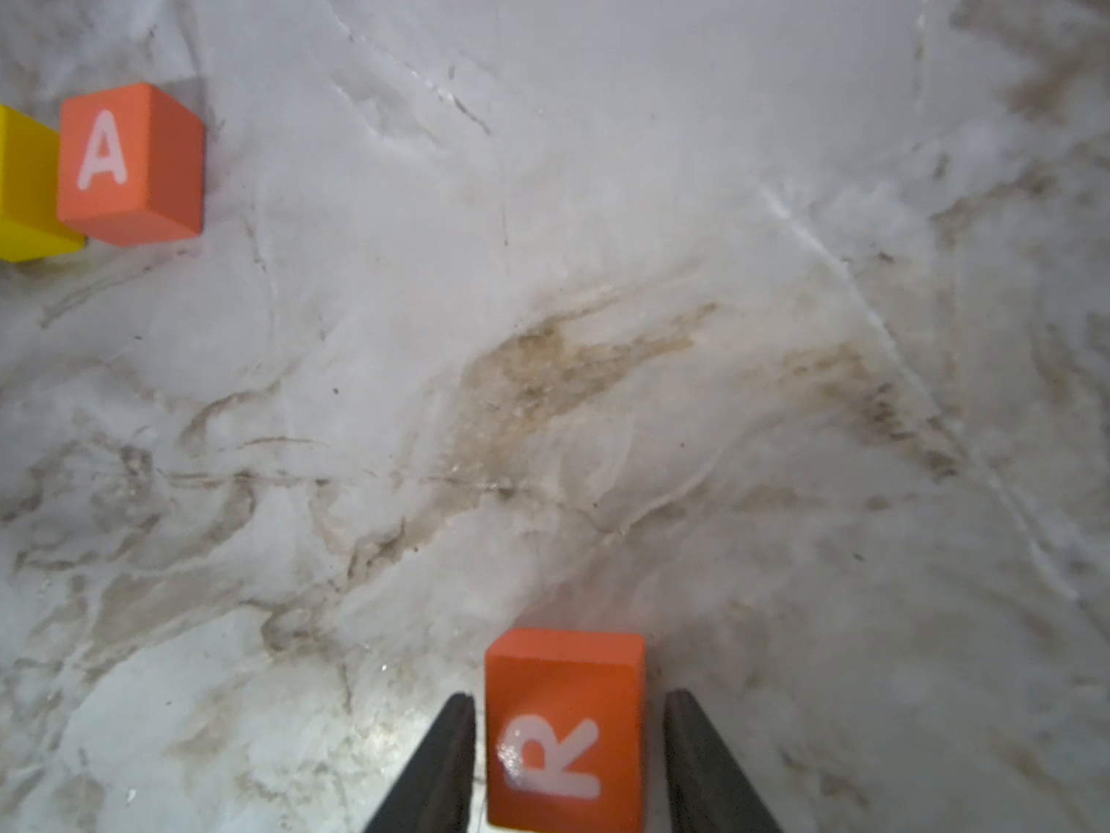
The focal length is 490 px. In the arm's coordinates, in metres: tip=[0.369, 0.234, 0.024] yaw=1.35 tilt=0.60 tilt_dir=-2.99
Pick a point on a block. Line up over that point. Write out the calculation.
Block: pixel (130, 164)
Spot straight below the gripper: (574, 720)
Error right in the image ≈ -0.108 m
Error up in the image ≈ 0.113 m
Image right, in the arm's axes = (cos(yaw), sin(yaw)) = (cos(1.35), sin(1.35)) = (0.219, 0.976)
Image up, in the arm's axes = (-sin(yaw), cos(yaw)) = (-0.976, 0.219)
Move = error right × image right + error up × image up = -0.108 × (0.219, 0.976) + 0.113 × (-0.976, 0.219) = (-0.134, -0.081) m
New position = tip + move = (0.369, 0.234) + (-0.134, -0.081) = (0.235, 0.153) m
Length of the move = √((-0.134)² + (-0.081)²) = 0.157 m
Lined up before moving (within 0.02 m)? 0.157 ≥ 0.02, so no
